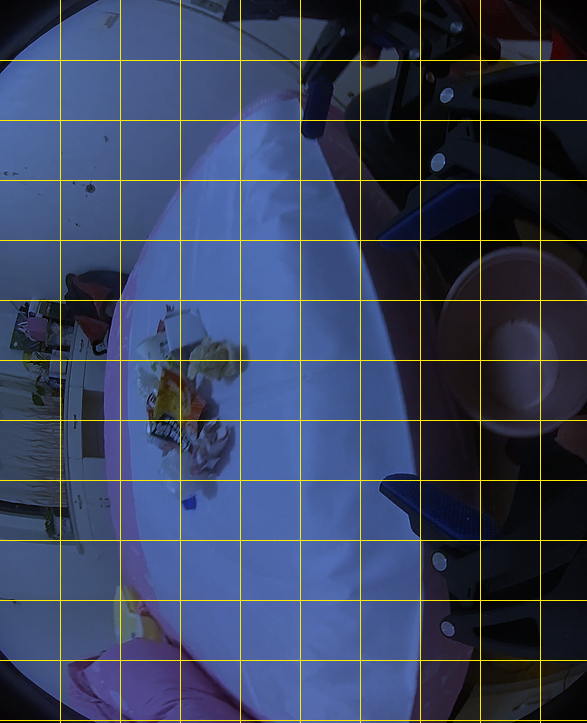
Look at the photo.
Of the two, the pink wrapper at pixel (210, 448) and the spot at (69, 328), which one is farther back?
spot at (69, 328)
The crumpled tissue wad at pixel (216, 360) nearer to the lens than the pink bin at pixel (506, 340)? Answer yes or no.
Yes.
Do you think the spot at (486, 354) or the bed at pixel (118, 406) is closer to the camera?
spot at (486, 354)
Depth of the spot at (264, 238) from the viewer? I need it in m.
0.305
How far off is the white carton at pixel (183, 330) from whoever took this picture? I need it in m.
0.357
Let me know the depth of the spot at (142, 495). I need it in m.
0.579
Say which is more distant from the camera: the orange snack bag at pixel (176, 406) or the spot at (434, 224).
orange snack bag at pixel (176, 406)
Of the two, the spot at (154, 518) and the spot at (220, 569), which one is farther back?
spot at (154, 518)
